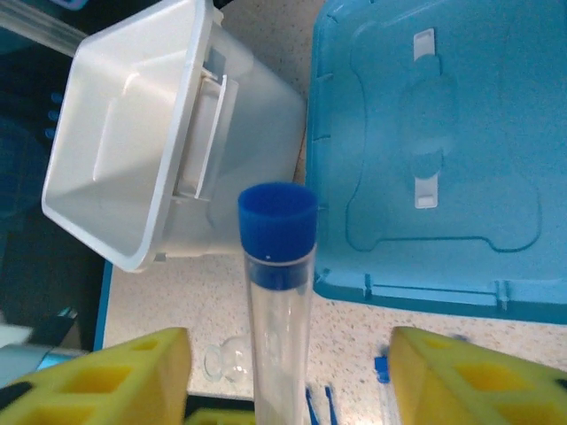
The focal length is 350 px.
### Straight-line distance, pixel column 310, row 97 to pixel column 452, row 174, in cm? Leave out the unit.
17.9

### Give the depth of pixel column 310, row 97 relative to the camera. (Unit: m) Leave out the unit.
0.386

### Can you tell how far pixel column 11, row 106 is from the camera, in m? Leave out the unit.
0.625

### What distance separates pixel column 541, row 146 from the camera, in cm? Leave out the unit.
24.5

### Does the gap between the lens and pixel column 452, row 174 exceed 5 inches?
yes

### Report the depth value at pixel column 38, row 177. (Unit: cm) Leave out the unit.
65.3

